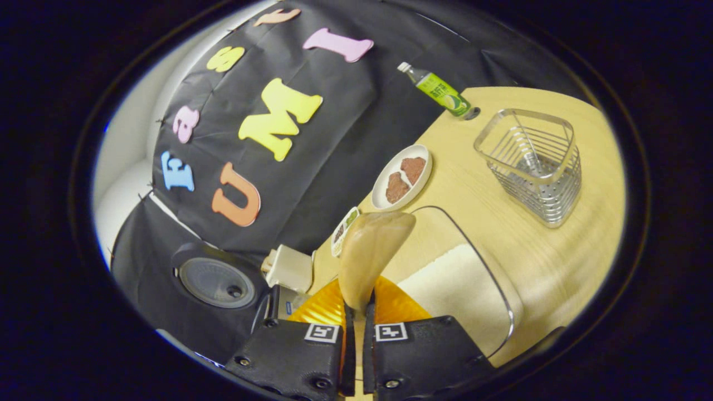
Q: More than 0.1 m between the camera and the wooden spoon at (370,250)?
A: nope
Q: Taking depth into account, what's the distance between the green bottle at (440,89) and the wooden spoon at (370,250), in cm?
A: 41.8 cm
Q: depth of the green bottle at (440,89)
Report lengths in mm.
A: 284 mm
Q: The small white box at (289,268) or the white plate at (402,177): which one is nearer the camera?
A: the white plate
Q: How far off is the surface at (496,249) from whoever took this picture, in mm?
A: 159 mm
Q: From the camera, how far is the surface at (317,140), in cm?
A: 65.2 cm
